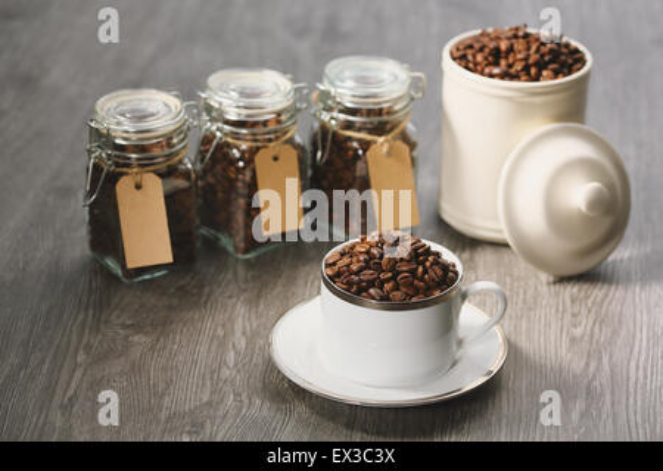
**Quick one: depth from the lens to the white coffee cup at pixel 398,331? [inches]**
In this image, the depth of the white coffee cup at pixel 398,331 is roughly 36.5 in.

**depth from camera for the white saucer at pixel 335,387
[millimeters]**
From where the picture was taken, the white saucer at pixel 335,387 is about 935 mm away.

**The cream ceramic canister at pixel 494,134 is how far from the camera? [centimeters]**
The distance between the lens and the cream ceramic canister at pixel 494,134 is 110.3 cm.

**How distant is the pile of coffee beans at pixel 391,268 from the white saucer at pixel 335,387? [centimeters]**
The segment joining the white saucer at pixel 335,387 and the pile of coffee beans at pixel 391,268 has a length of 7.9 cm.

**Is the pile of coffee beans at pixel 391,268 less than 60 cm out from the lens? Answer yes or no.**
No.

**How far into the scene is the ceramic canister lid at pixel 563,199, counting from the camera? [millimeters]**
From where the picture was taken, the ceramic canister lid at pixel 563,199 is about 1064 mm away.

